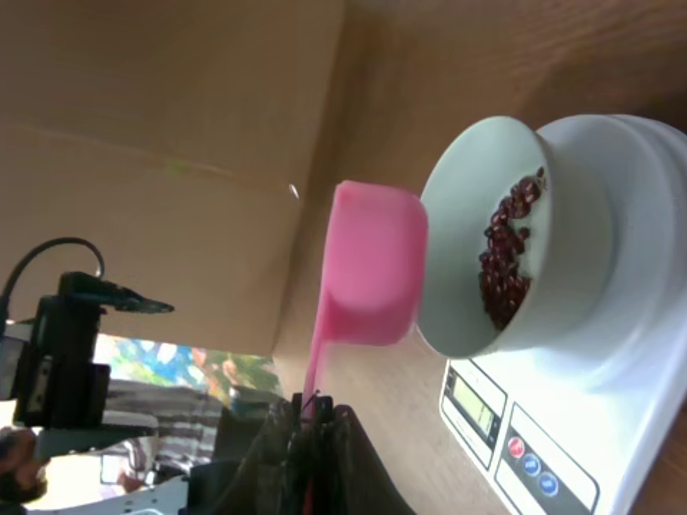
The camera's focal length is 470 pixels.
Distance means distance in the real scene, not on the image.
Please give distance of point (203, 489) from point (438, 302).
About 40.1 centimeters, straight-line.
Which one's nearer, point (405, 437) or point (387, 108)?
Point (405, 437), I think.
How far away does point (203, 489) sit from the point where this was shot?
That's 51.8 centimeters.
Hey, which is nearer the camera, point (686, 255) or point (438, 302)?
The nearer one is point (686, 255).
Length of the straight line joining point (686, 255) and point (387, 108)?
It's about 49.5 centimeters.
